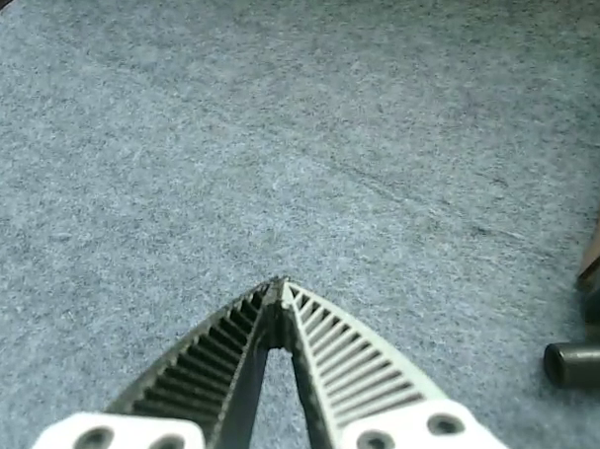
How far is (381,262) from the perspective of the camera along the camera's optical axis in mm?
221

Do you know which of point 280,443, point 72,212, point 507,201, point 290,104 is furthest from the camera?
point 290,104

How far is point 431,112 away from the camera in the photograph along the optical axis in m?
0.273

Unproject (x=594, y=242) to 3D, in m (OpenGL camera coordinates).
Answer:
(0.137, -0.008, -0.209)

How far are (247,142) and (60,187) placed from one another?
11.3 cm

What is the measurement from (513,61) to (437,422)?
0.278m

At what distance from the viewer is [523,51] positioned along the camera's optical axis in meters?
0.295

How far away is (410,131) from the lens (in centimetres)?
26.6

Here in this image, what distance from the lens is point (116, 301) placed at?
222mm

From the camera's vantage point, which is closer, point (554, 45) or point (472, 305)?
point (472, 305)

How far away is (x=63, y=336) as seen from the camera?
214 mm

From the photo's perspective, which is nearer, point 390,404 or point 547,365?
point 390,404

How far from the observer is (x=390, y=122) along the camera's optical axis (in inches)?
10.68

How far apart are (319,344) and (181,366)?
0.103 feet

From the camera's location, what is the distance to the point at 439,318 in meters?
0.203

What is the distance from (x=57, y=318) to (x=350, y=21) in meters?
0.273

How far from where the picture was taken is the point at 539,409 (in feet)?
0.590

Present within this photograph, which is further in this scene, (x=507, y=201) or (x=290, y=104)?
(x=290, y=104)

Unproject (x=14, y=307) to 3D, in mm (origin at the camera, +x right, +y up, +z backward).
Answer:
(-143, -42, -225)

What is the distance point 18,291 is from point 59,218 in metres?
0.045

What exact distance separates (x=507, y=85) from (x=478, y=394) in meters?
0.192

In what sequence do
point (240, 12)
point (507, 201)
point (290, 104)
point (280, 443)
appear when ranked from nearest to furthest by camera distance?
point (280, 443) < point (507, 201) < point (290, 104) < point (240, 12)

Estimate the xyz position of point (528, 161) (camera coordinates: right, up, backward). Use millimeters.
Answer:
(126, 35, -247)
